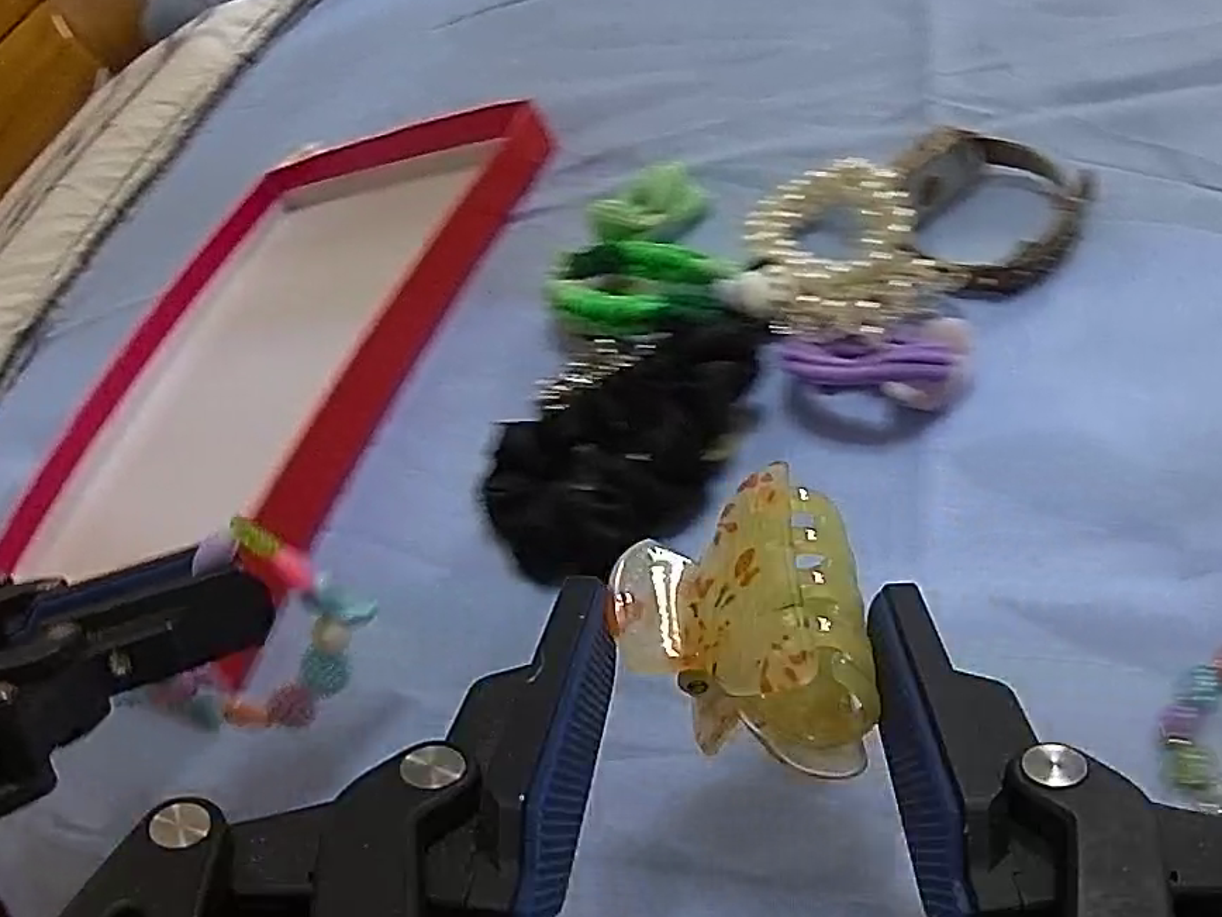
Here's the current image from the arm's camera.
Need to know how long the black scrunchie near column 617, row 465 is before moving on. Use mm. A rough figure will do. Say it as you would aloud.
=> Seventy-five millimetres.
